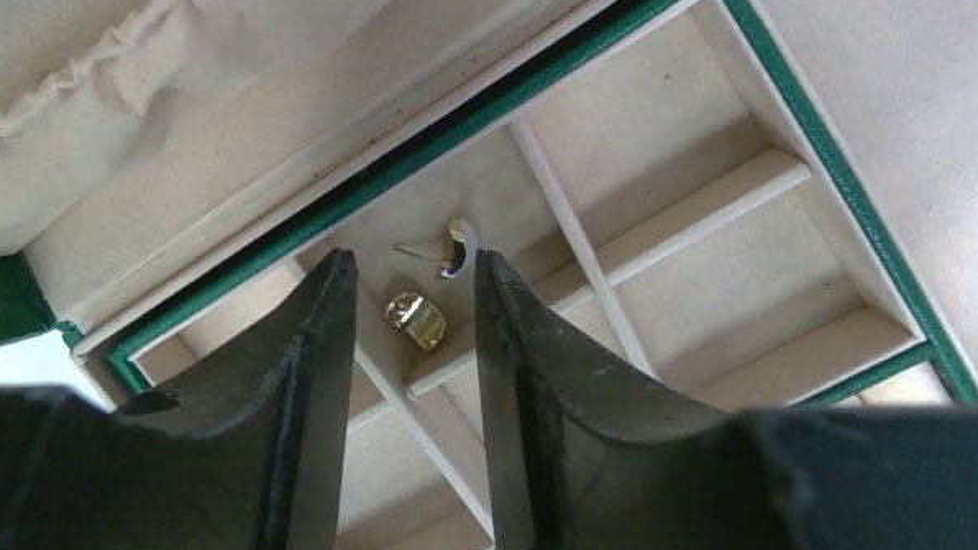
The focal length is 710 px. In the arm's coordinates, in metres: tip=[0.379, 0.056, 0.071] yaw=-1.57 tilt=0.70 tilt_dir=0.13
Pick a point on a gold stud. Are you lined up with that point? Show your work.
Gold stud: at (414, 316)
Spot straight below the gripper: (420, 252)
Gap right in the picture ≈ -0.002 m
Gap up in the picture ≈ -0.014 m
Picture right, in the arm's axes = (cos(yaw), sin(yaw)) = (cos(-1.57), sin(-1.57)) = (0.001, -1.000)
Picture up, in the arm's axes = (-sin(yaw), cos(yaw)) = (1.000, 0.001)
Move = gap right × picture right + gap up × picture up = -0.002 × (0.001, -1.000) + (-0.014) × (1.000, 0.001) = (-0.014, 0.002) m
Goal = tip + move = (0.379, 0.056) + (-0.014, 0.002) = (0.365, 0.058) m
Length of the move = √((-0.014)² + 0.002²) = 0.014 m
Lined up (within 0.02 m)? 0.014 < 0.02, so yes
